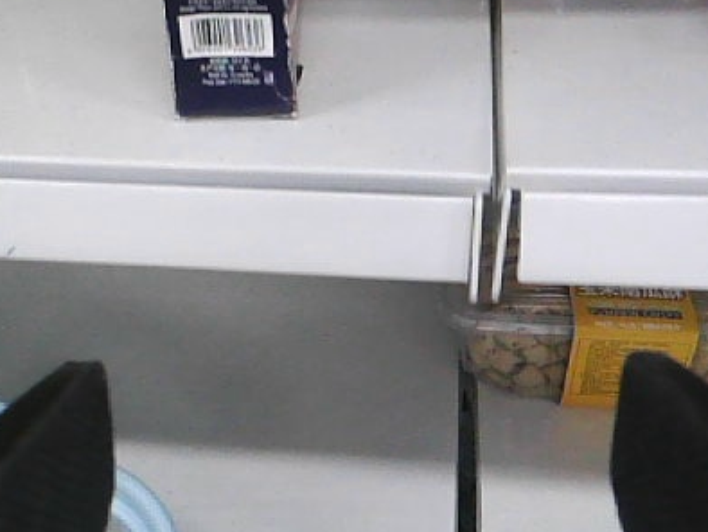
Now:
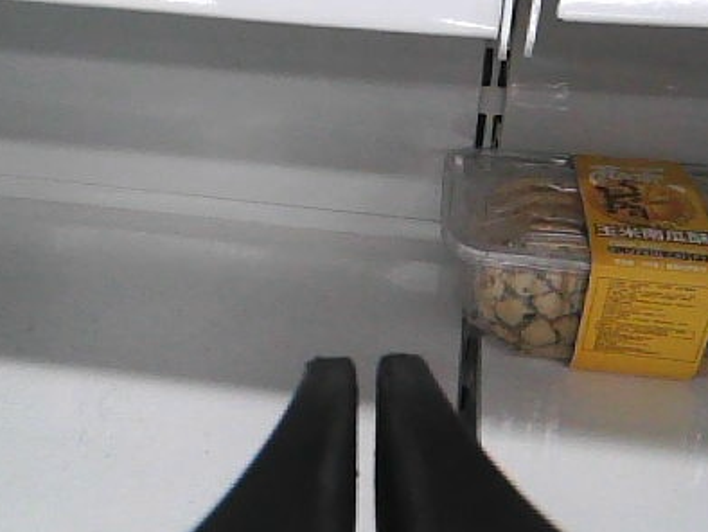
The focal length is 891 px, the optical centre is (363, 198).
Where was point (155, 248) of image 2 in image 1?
[166, 298]
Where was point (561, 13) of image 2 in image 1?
[521, 278]
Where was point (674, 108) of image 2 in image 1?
hidden
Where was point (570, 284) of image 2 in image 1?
[556, 340]
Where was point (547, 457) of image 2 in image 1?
[541, 505]
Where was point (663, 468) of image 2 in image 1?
hidden
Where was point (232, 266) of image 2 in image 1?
[241, 313]
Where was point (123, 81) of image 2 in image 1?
hidden
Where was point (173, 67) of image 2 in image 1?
hidden
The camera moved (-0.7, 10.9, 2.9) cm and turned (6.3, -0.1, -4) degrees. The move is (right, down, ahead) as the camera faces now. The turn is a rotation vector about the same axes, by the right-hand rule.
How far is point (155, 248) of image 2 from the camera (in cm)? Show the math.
Same point in image 1: (166, 298)
Lens distortion: small
Without the rotation = (166, 298) rotated by (-6.3, 0.1, 4) degrees = (154, 384)
Disparity in y = 384 - 248 = 136 px
Pixels from centre = 384 - 198 = 186 px
Depth = (focal length * move down - pixels from centre * move ahead) / disparity = (891 * 10.9 - 186 * 2.9) / 136 = (9711.9 - 539.4) / 136 = 9172.5 / 136 = 67.4 cm
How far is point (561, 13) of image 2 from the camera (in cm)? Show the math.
Same point in image 1: (521, 278)
Lens distortion: small
Without the rotation = (521, 278) rotated by (-6.3, 0.1, 4) degrees = (516, 389)
Disparity in y = 389 - 13 = 376 px
Pixels from centre = 389 - 198 = 191 px
Depth = (focal length * move down - pixels from centre * move ahead) / disparity = (891 * 10.9 - 191 * 2.9) / 376 = (9711.9 - 553.9) / 376 = 9158 / 376 = 24.4 cm
